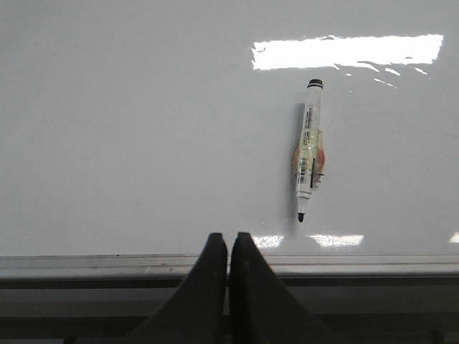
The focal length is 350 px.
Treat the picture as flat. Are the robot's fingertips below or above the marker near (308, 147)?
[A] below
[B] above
A

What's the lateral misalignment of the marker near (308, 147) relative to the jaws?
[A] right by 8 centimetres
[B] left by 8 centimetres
A

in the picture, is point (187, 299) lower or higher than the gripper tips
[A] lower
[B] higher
A

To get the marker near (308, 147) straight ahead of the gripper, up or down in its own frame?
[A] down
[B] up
A

